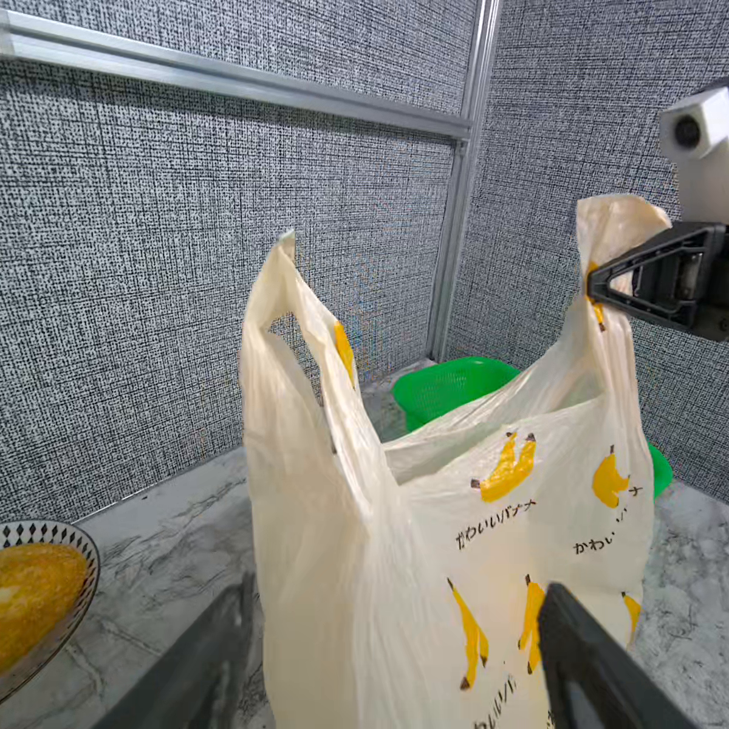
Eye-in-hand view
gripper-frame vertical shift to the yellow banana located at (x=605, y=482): 8.9 cm down
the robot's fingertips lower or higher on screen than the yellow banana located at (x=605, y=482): lower
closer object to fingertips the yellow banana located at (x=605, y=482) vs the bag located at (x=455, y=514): the bag
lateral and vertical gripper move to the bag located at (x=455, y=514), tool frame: 3.4 cm right, 6.3 cm down
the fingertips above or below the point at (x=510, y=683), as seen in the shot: above
